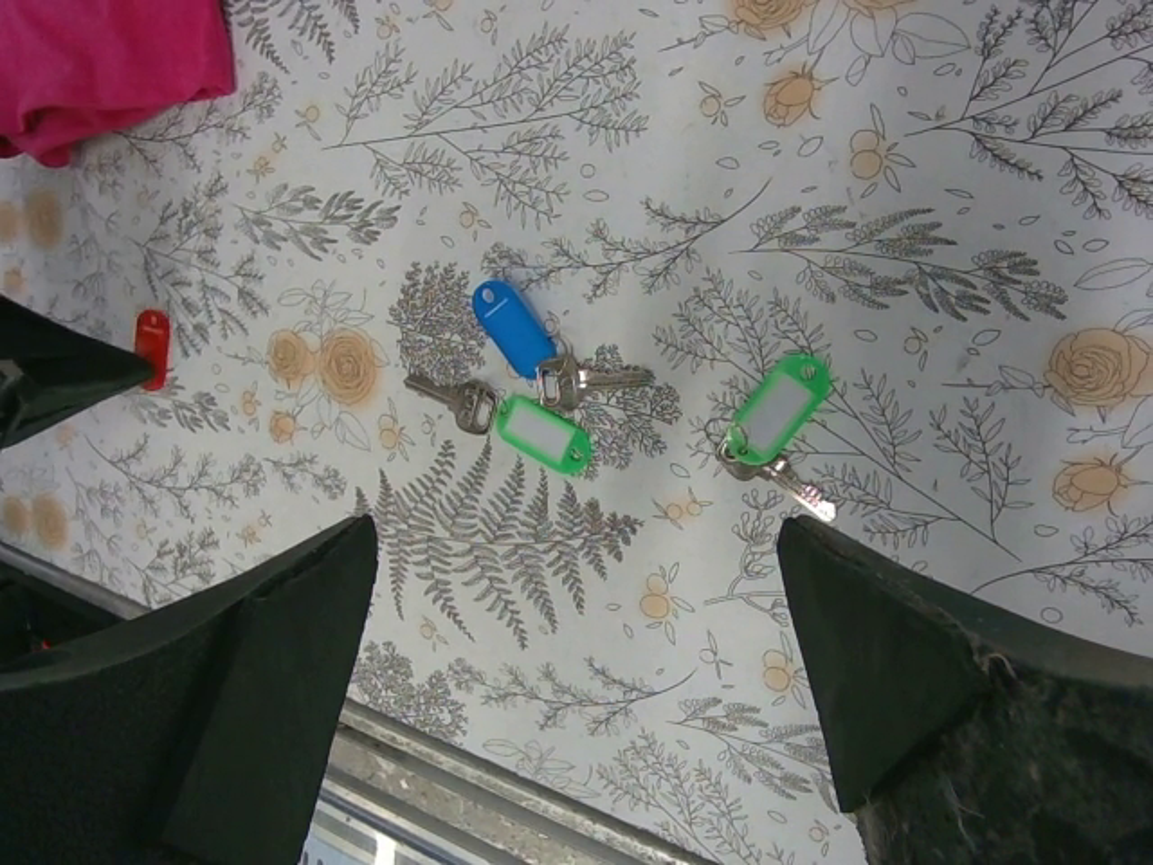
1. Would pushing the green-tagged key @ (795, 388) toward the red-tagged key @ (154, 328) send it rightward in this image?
no
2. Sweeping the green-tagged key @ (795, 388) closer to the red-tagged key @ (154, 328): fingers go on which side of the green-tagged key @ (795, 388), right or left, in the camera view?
right
